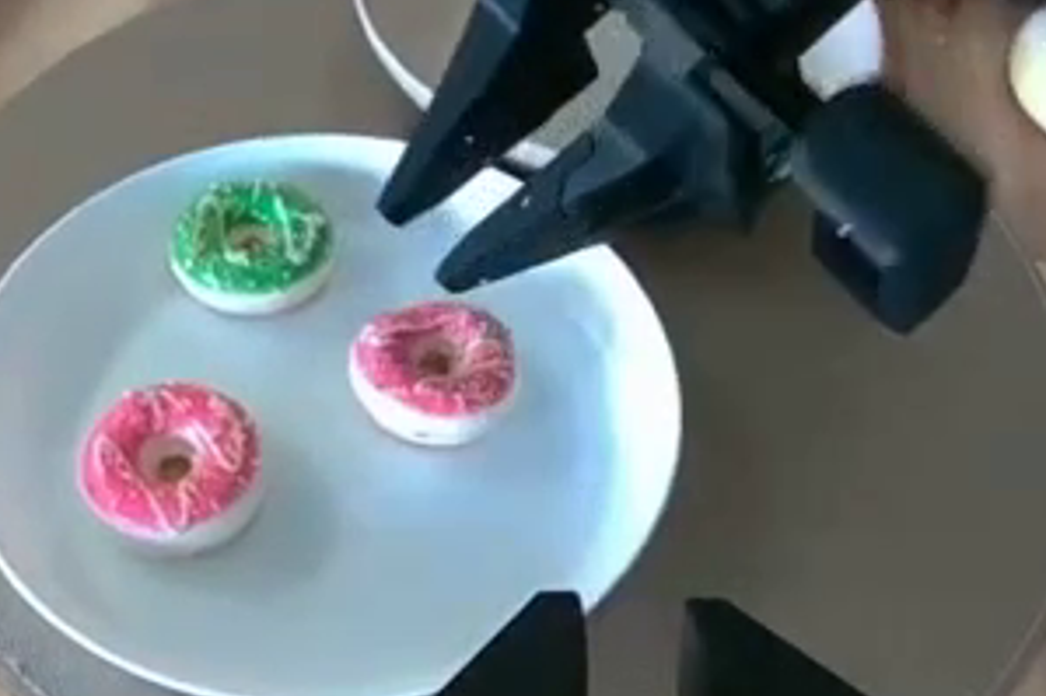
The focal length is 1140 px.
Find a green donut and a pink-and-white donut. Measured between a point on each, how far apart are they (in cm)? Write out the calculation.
Green donut: at (250, 243), depth ≈ 35.2 cm
Pink-and-white donut: at (173, 445), depth ≈ 31.1 cm
Gap across the image ≈ 6.4 cm
Depth gap = 35.2 - 31.1 = 4.1 cm
Straight-line distance = sqrt(gap across the image^2 + depth gap^2) = sqrt(6.4^2 + 4.1^2) = 7.6 cm
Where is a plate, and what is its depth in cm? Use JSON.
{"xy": [407, 540], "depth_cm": 32.1}
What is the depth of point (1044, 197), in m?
0.451
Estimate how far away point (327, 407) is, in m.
0.344
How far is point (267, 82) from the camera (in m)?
0.430
